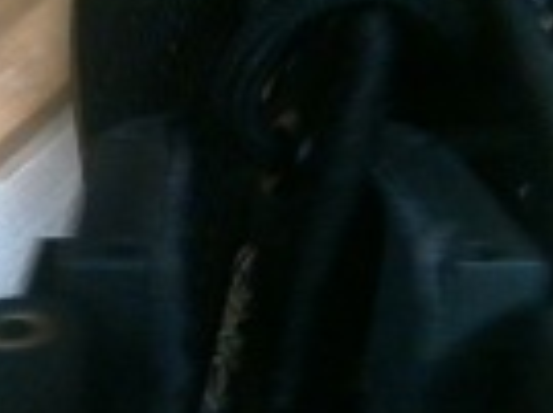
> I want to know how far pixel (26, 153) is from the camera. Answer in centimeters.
Around 20.4 centimeters.
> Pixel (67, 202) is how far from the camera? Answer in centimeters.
That's 20.1 centimeters.
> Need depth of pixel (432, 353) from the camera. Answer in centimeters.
Approximately 8.3 centimeters.
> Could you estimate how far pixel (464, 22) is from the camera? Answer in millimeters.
Estimated at 113 millimeters.
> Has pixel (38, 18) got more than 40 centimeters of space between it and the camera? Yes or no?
No.
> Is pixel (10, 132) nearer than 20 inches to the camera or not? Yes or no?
Yes.
